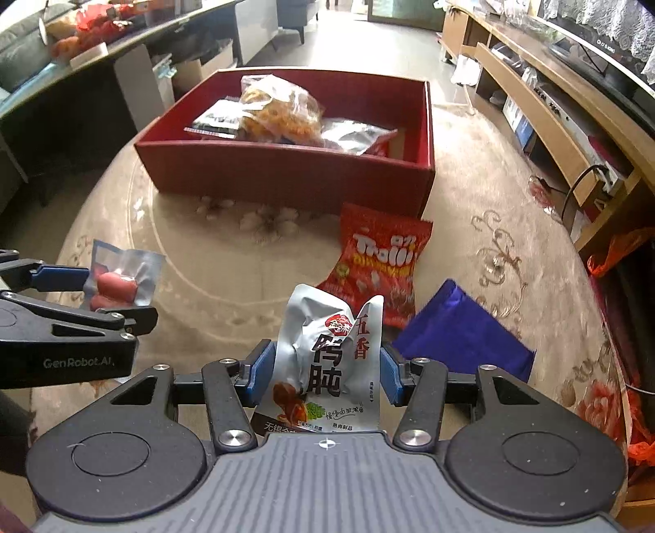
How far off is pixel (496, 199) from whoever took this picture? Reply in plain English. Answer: In this image, the depth of pixel (496, 199) is roughly 10.7 inches.
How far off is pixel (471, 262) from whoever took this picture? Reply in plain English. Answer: In this image, the depth of pixel (471, 262) is roughly 9.3 inches.
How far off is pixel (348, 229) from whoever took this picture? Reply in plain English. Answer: In this image, the depth of pixel (348, 229) is roughly 9.3 inches.
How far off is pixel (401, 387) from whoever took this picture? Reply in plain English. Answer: In this image, the depth of pixel (401, 387) is roughly 3.6 inches.
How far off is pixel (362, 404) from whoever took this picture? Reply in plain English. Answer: In this image, the depth of pixel (362, 404) is roughly 4.7 inches.
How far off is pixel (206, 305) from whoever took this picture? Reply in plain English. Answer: In this image, the depth of pixel (206, 305) is roughly 8.7 inches.
